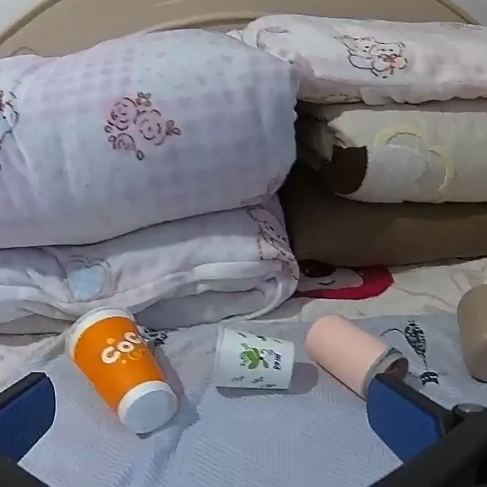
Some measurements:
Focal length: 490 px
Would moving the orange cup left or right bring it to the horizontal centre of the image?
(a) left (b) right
(b) right
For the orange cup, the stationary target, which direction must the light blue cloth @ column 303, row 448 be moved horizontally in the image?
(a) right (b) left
(b) left
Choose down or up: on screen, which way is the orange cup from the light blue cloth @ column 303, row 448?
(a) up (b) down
(a) up
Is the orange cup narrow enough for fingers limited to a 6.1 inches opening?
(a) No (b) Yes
(b) Yes
